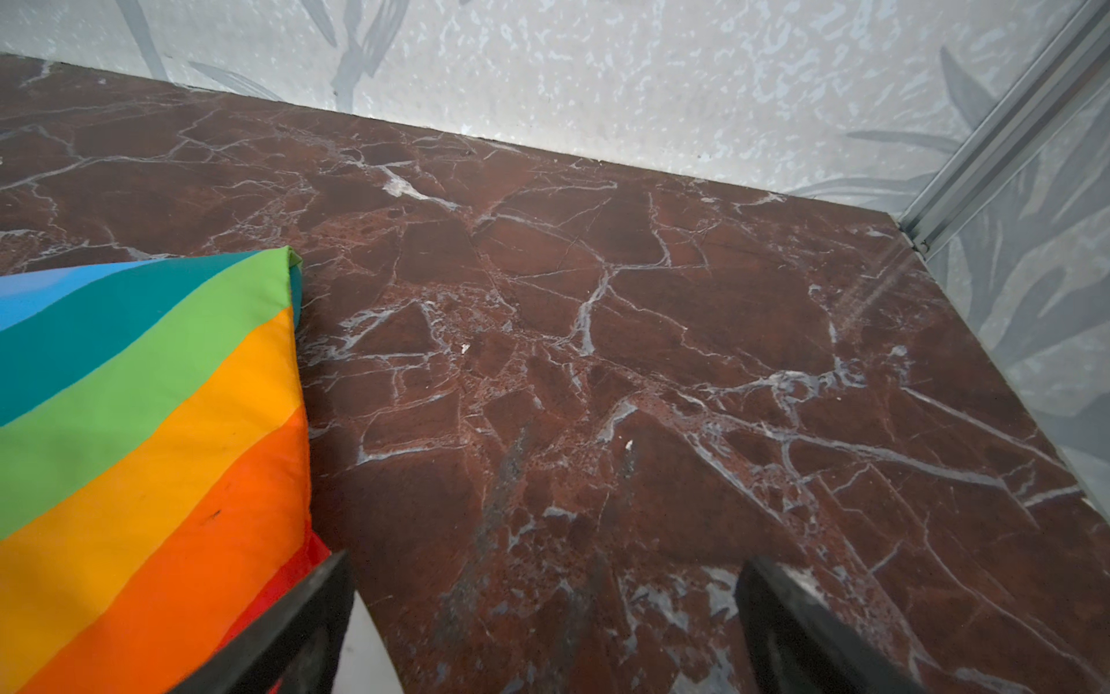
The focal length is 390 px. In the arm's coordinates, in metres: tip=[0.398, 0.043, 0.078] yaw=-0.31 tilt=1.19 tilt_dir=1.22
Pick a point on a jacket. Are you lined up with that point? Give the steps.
Jacket: at (151, 421)
Where the gripper would land, going straight down: (518, 624)
Offset right in the image ≈ -0.137 m
Offset up in the image ≈ 0.053 m
Image right, in the arm's axes = (cos(yaw), sin(yaw)) = (cos(-0.31), sin(-0.31)) = (0.952, -0.305)
Image up, in the arm's axes = (-sin(yaw), cos(yaw)) = (0.305, 0.952)
Move = offset right · image right + offset up · image up = -0.137 · (0.952, -0.305) + 0.053 · (0.305, 0.952) = (-0.114, 0.092) m
Target = tip + move = (0.398, 0.043) + (-0.114, 0.092) = (0.284, 0.135) m
Distance to move = √((-0.114)² + 0.092²) = 0.146 m
Lined up (within 0.02 m)? 0.146 ≥ 0.02, so no
